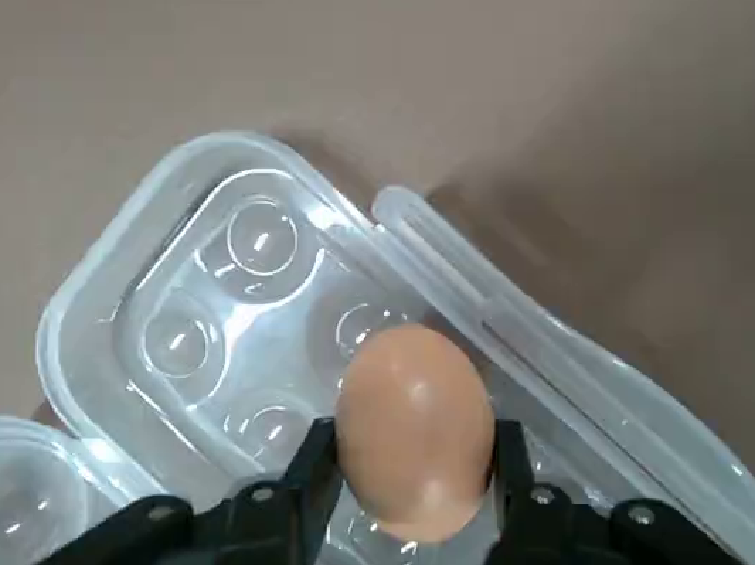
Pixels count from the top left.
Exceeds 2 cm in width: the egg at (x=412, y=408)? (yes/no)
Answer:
Yes.
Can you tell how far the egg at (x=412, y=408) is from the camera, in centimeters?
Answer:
About 13.0 cm.
